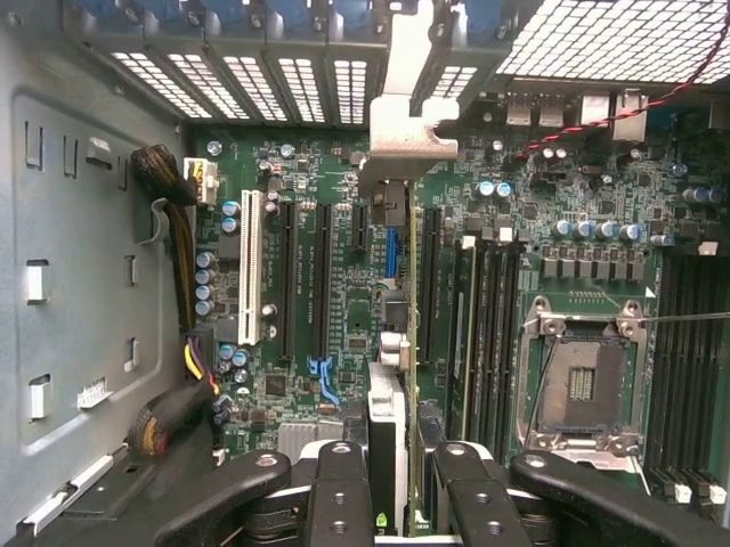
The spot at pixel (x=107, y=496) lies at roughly 6.4 in from the camera.
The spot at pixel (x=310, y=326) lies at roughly 10.4 in from the camera.
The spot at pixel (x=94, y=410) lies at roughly 6.9 in from the camera.
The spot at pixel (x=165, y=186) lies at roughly 7.6 in from the camera.
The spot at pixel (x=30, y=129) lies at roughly 5.4 in from the camera.
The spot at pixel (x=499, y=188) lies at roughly 9.9 in from the camera.
